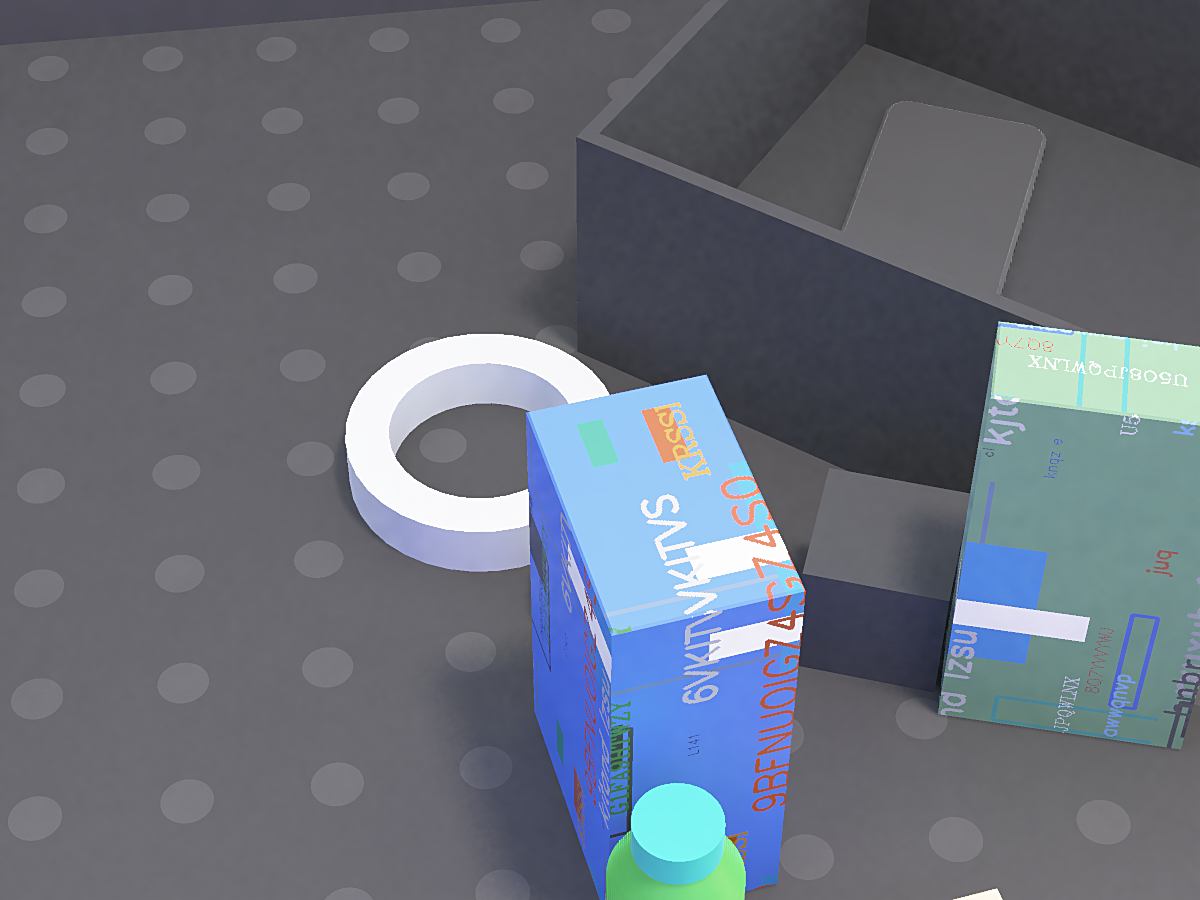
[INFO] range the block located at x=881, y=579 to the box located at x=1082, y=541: 8.7cm
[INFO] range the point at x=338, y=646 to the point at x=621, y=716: 20.6cm
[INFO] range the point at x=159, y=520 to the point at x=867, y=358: 29.3cm
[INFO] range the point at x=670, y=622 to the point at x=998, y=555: 16.1cm
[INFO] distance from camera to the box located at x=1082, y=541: 85.9cm
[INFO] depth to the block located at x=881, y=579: 91.8cm
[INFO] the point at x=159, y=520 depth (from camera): 101.0cm
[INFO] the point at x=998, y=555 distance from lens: 87.2cm
